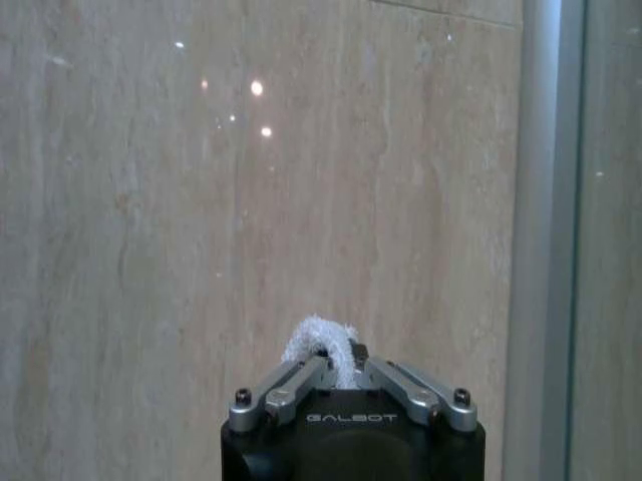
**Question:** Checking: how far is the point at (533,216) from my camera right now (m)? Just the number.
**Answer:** 0.291

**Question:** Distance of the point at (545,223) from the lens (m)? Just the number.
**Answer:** 0.281

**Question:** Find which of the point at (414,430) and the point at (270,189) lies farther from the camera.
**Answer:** point at (270,189)

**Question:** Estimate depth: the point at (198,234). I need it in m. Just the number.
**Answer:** 0.284

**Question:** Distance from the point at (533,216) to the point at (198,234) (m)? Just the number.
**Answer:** 0.297

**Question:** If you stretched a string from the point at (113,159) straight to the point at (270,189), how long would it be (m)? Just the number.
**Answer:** 0.134

